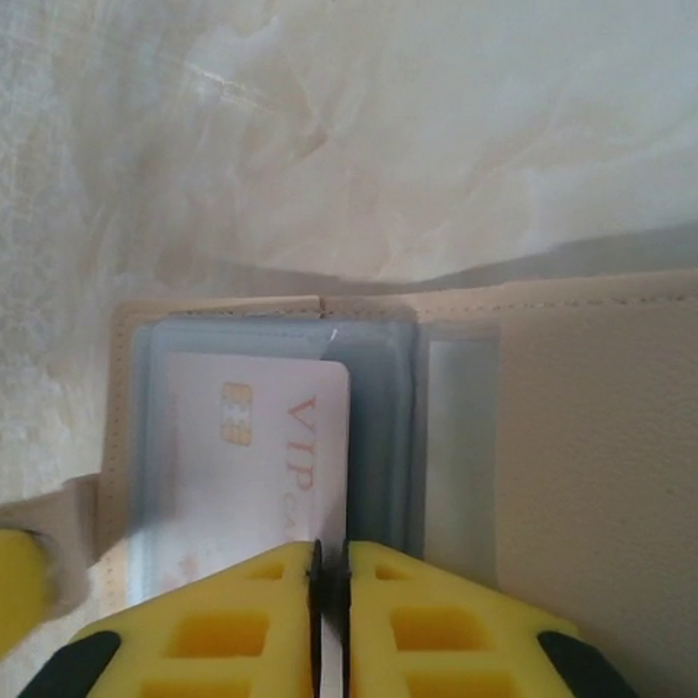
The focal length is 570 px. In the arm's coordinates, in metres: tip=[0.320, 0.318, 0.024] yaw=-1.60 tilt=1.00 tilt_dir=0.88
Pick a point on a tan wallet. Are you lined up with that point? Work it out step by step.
Tan wallet: pixel (640, 468)
Where the gripper would land if lowered vertically: (332, 571)
Error right in the picture ~ 0.043 m
Error up in the picture ~ 0.018 m
Picture right, in the arm's axes = (cos(yaw), sin(yaw)) = (cos(-1.60), sin(-1.60)) = (-0.029, -1.000)
Picture up, in the arm's axes = (-sin(yaw), cos(yaw)) = (1.000, -0.029)
Move = error right * picture right + error up * picture up = 0.043 * (-0.029, -1.000) + 0.018 * (1.000, -0.029) = (0.017, -0.044) m
Target = tip + move = (0.320, 0.318) + (0.017, -0.044) = (0.337, 0.274) m
Length of the move = sqrt(0.017**2 + (-0.044)**2) = 0.047 m
Lined up (within 0.02 m)? 0.047 >= 0.02, so no
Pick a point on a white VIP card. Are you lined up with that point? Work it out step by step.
White VIP card: pixel (246, 435)
Where the gripper would land if lowered vertically: (332, 571)
Error right in the picture ~ -0.018 m
Error up in the picture ~ 0.021 m
Picture right, in the arm's axes = (cos(yaw), sin(yaw)) = (cos(-1.60), sin(-1.60)) = (-0.029, -1.000)
Picture up, in the arm's axes = (-sin(yaw), cos(yaw)) = (1.000, -0.029)
Move = error right * picture right + error up * picture up = -0.018 * (-0.029, -1.000) + 0.021 * (1.000, -0.029) = (0.022, 0.017) m
Target = tip + move = (0.320, 0.318) + (0.022, 0.017) = (0.342, 0.335) m
Length of the move = sqrt(0.022**2 + 0.017**2) = 0.028 m
Lined up (within 0.02 m)? 0.028 >= 0.02, so no
